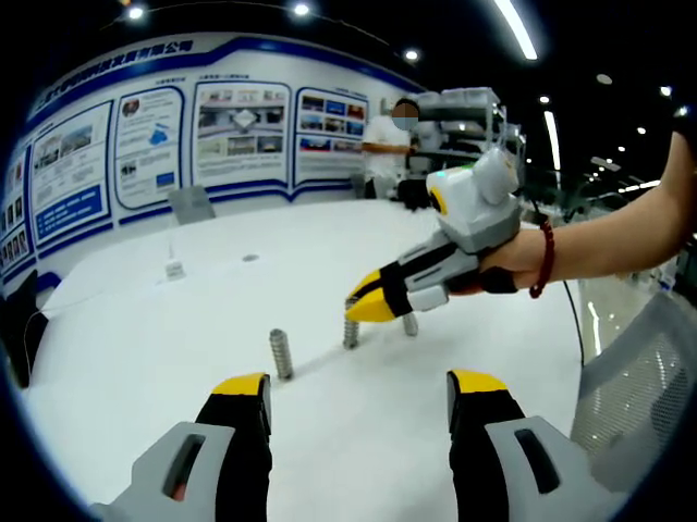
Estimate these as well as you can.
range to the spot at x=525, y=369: 19.8 cm
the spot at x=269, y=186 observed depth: 206.6 cm
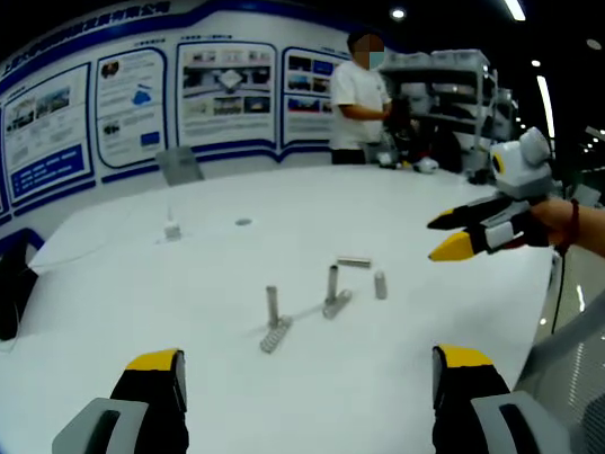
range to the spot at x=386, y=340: 24.9 cm
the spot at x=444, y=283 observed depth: 34.7 cm
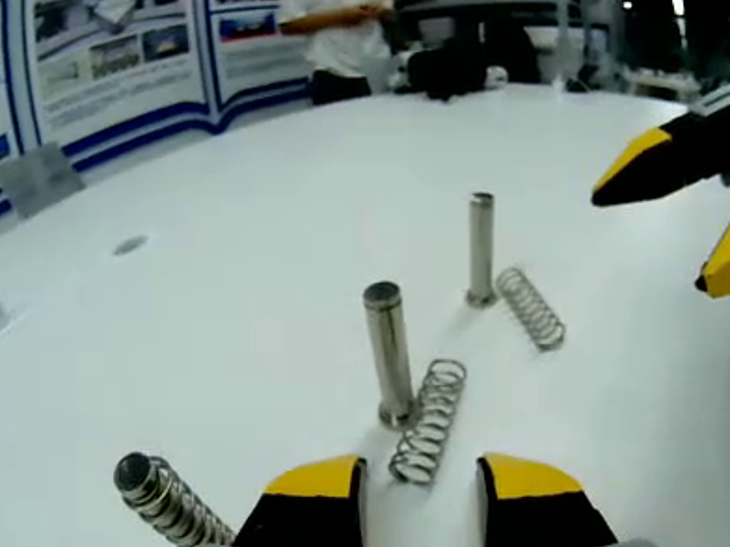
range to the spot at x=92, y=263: 33.0 cm
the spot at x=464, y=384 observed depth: 15.4 cm
